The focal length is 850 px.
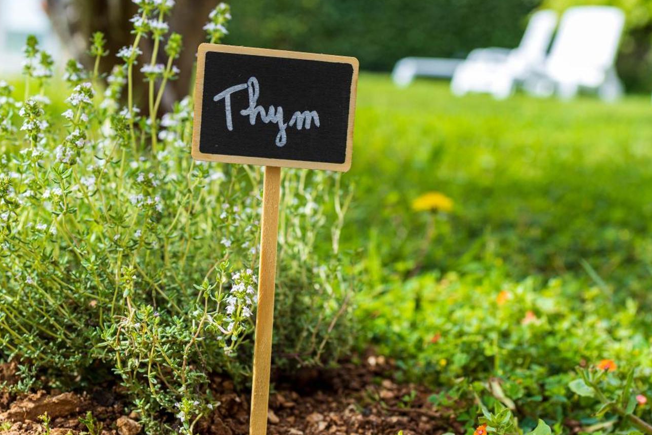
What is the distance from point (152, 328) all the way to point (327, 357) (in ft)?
2.26

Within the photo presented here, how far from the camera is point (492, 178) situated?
15.7 ft

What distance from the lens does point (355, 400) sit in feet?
6.80

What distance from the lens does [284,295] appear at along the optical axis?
207cm

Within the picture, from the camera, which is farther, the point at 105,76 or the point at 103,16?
the point at 103,16

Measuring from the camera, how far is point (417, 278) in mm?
2894

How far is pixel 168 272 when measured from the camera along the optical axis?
5.93ft

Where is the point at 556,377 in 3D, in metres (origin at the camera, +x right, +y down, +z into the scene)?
(0.57, 0.39, 2.08)

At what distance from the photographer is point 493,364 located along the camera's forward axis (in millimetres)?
2265

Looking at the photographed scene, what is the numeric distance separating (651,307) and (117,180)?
1865 mm

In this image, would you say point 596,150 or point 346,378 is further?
point 596,150

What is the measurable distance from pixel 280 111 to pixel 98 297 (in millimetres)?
534

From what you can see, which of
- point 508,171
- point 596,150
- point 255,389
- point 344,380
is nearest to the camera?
point 255,389

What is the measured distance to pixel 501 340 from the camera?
2.33 meters

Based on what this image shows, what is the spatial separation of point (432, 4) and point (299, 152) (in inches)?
614

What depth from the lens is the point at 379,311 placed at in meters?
2.58

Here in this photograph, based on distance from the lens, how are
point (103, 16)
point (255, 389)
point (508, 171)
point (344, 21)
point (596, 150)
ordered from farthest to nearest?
point (344, 21) → point (596, 150) → point (508, 171) → point (103, 16) → point (255, 389)

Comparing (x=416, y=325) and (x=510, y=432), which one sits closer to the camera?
(x=510, y=432)

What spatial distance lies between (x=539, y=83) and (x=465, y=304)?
1113 centimetres

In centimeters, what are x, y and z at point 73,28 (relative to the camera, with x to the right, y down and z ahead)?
(-114, -85, 386)

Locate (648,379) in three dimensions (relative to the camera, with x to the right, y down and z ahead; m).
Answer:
(0.84, 0.42, 2.22)

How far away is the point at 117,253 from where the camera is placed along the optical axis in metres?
1.73

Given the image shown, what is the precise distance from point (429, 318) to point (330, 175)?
54 centimetres
